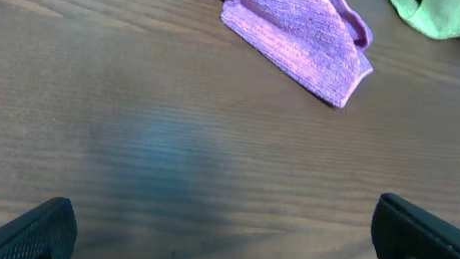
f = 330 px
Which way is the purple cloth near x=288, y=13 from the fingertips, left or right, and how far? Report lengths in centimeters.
Best guess: 6.8 cm to the right.

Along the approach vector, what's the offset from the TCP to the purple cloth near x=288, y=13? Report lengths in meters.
0.250 m from the fingertips.

